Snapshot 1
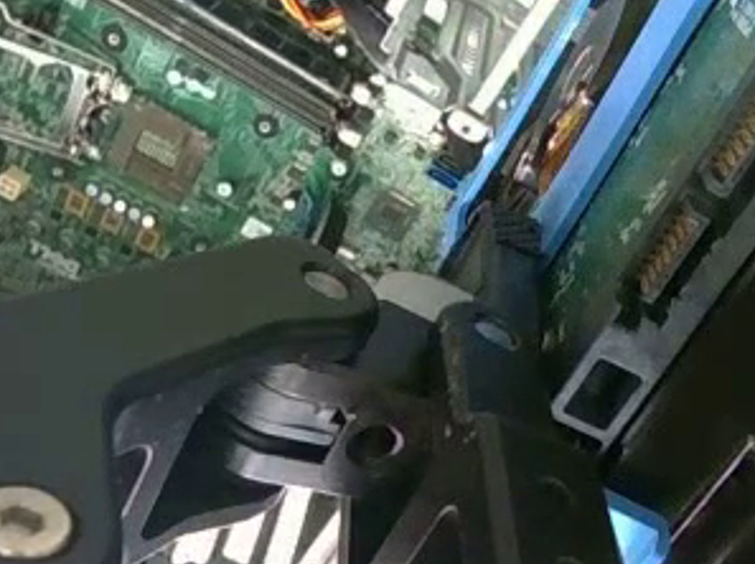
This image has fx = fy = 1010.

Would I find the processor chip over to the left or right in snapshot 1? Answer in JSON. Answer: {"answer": "left"}
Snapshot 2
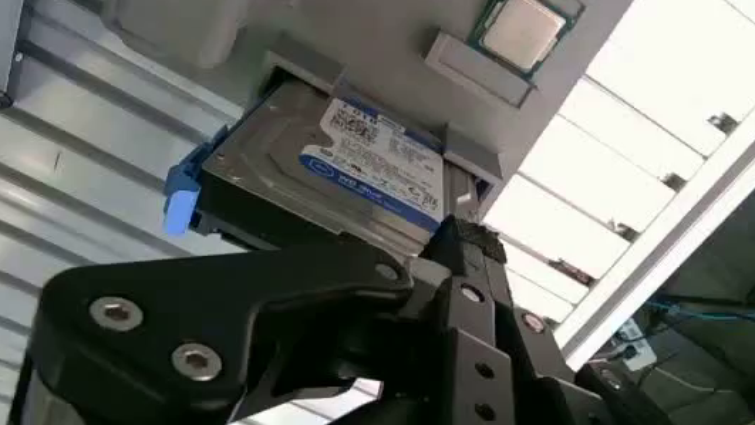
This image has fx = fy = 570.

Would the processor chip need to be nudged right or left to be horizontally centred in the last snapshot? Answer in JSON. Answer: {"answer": "left"}
